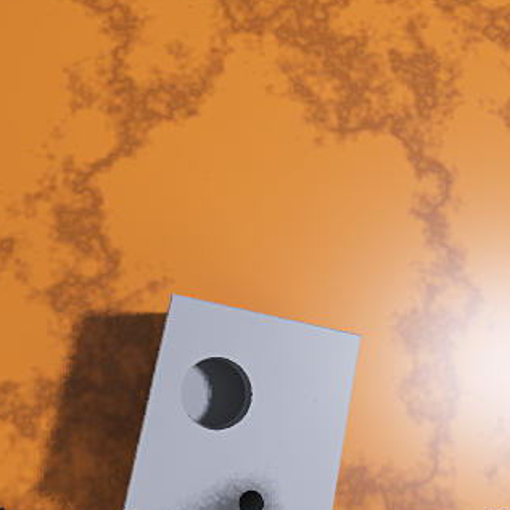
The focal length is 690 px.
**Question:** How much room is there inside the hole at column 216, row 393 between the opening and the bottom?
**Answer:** around 0.019 meters

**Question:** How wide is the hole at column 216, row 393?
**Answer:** around 0.021 meters

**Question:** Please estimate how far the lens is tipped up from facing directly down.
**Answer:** around 13°

